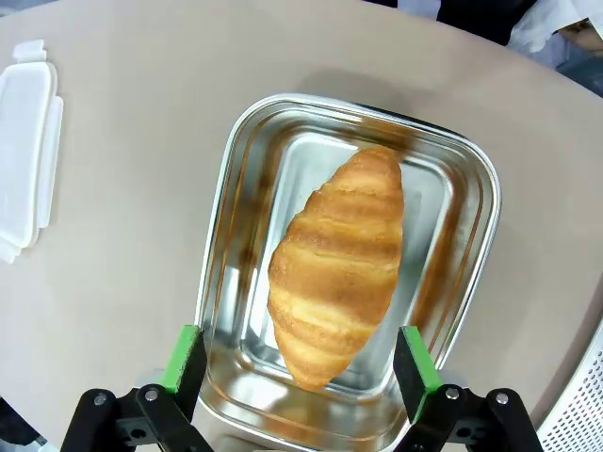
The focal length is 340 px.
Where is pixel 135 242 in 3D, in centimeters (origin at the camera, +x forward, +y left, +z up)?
(22.8, 12.4, -0.7)

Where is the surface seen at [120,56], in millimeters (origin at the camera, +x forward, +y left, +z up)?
(202, 136, 130)

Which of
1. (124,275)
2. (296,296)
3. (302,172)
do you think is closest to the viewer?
(296,296)

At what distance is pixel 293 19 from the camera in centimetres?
17.7

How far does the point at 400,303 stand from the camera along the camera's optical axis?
0.630 feet

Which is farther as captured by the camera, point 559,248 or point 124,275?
point 124,275

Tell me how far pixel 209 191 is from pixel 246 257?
5.0 centimetres

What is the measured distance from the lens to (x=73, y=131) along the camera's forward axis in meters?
0.223

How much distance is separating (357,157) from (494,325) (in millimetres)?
139

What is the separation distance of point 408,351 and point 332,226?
6.1 centimetres

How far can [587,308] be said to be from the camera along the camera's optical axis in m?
0.172

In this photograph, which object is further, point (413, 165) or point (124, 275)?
point (124, 275)

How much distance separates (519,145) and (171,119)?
0.216 m

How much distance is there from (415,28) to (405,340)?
6.54 inches

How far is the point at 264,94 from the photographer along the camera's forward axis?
0.190 m

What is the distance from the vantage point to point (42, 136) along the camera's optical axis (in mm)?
228

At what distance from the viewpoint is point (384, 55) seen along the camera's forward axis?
172 mm

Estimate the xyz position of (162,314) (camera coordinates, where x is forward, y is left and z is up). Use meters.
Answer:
(0.235, 0.107, -0.061)

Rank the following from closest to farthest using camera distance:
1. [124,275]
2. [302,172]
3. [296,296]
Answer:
[296,296] → [302,172] → [124,275]

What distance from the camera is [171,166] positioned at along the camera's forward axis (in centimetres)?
21.0

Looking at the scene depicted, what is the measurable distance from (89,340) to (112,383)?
0.155 feet

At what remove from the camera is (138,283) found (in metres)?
0.235
